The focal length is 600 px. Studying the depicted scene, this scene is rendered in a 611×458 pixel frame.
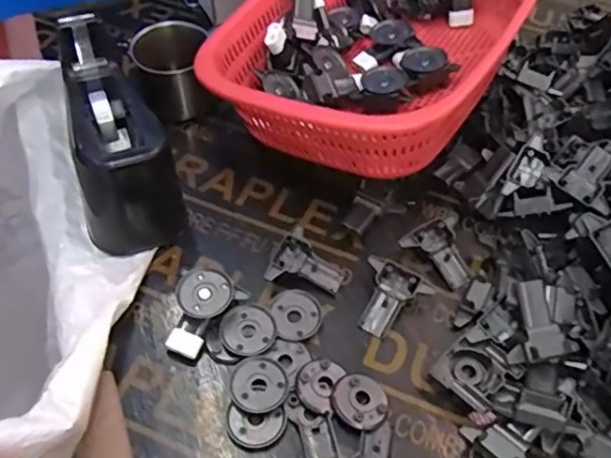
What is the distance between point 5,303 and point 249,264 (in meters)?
0.472

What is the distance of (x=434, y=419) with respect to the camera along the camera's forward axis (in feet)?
1.420

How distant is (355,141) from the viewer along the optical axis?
0.471 m

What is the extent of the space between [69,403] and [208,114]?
320 millimetres

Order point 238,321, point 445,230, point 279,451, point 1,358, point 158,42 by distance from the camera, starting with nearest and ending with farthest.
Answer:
point 279,451 → point 238,321 → point 445,230 → point 158,42 → point 1,358

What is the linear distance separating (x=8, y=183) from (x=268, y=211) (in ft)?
1.231

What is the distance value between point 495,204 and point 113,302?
32.9 centimetres

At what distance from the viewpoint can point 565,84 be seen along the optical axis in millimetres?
586

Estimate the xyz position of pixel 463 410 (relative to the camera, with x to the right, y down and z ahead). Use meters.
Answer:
(0.116, 0.134, 0.442)

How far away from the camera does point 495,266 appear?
0.493 metres

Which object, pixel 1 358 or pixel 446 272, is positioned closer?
pixel 446 272

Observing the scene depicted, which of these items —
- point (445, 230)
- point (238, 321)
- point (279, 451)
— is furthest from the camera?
point (445, 230)

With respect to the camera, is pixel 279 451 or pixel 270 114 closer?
pixel 279 451

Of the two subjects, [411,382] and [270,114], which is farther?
[270,114]

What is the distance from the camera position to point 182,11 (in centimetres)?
70.6

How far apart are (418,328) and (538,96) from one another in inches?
10.27

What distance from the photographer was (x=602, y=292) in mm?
479

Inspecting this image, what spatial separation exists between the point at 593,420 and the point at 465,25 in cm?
42.0

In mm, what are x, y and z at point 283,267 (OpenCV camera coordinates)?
(-18, 32, 485)

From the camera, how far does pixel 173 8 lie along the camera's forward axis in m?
0.707

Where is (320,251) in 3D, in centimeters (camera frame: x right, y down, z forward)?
(1.3, 1.9, 50.8)

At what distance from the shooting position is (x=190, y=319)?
0.451 metres

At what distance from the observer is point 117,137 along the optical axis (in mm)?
505
